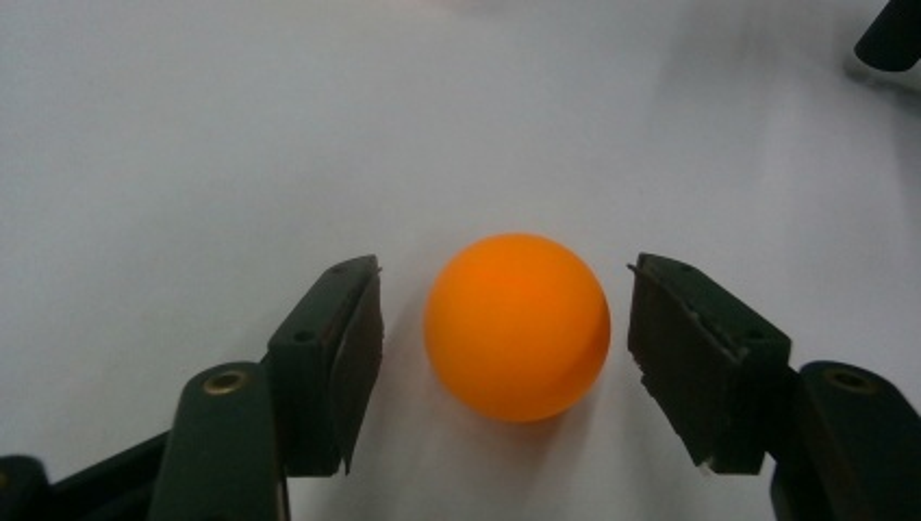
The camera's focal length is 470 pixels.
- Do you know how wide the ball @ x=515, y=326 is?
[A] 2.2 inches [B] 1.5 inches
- B
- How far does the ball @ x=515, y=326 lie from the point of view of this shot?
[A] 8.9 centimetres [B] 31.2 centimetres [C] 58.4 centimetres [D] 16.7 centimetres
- A
